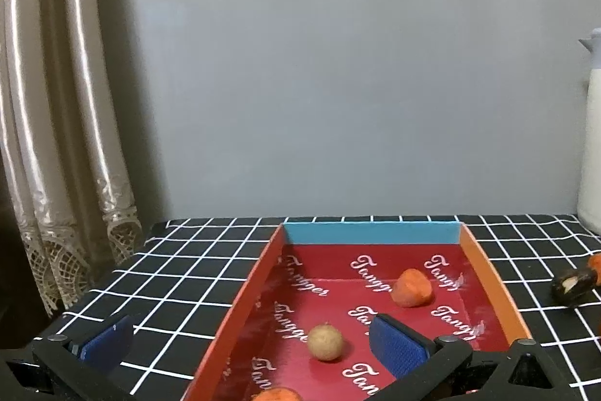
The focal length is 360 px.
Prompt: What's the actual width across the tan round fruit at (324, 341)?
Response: Around 2.4 cm

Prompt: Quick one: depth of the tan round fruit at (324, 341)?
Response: Around 21.9 cm

